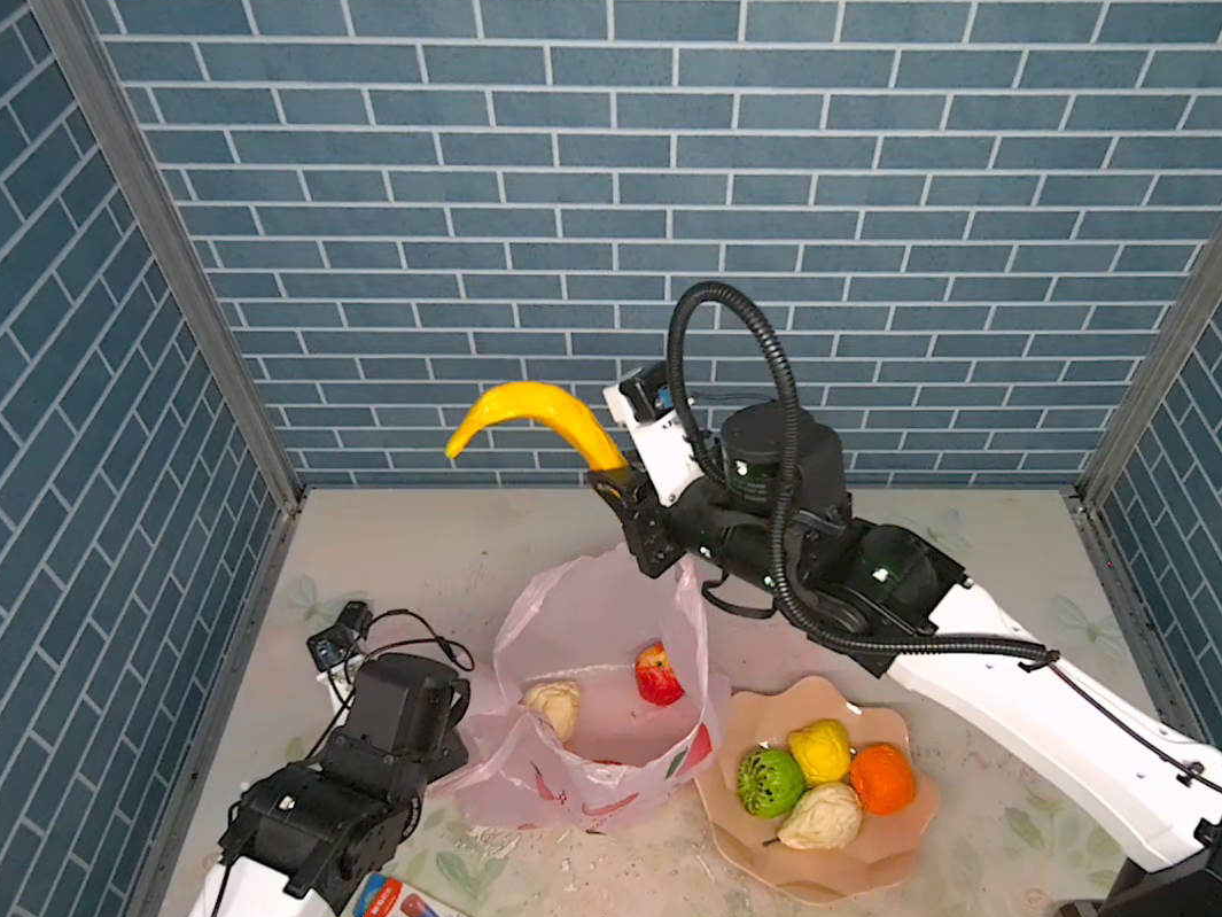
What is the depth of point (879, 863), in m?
0.86
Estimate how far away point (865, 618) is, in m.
0.50
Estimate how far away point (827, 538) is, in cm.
52.3
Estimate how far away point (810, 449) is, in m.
0.48
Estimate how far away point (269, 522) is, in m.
1.24
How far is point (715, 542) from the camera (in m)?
0.58
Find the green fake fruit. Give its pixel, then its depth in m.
(771, 784), 0.869 m
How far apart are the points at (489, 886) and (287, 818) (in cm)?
41.4
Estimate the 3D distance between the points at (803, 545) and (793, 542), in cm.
0.7
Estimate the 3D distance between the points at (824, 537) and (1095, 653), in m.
0.72
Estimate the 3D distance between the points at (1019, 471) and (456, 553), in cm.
83.4
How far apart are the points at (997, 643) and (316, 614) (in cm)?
88.3
